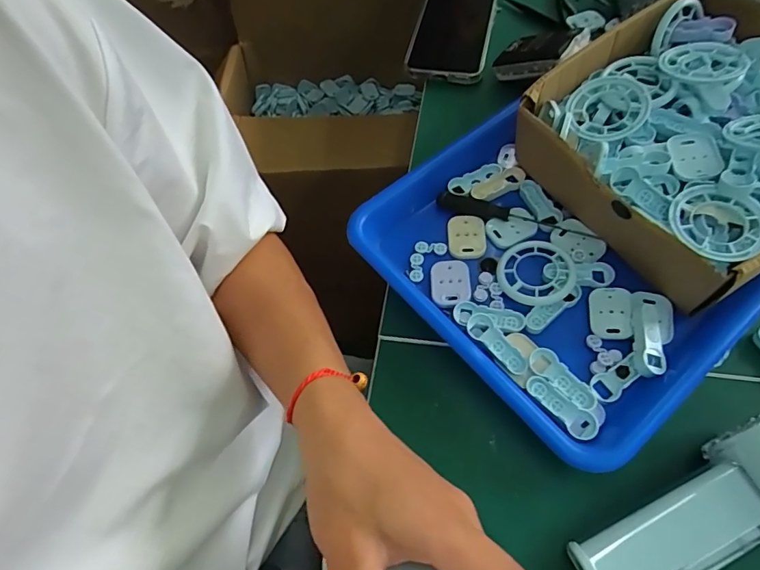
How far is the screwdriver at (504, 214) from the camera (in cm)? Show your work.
Opposite edges: (437, 200), (585, 227)
Physical size parallel to the image plane ≈ 12.1 cm
Size in the image = √((585 − 437)² + (227 − 200)²) = 150 px
Focal length ≈ 470 px
Distance from the camera = focal length × physical size ÷ size in the image = 470 × 12.1 ÷ 150 = 37.9 cm
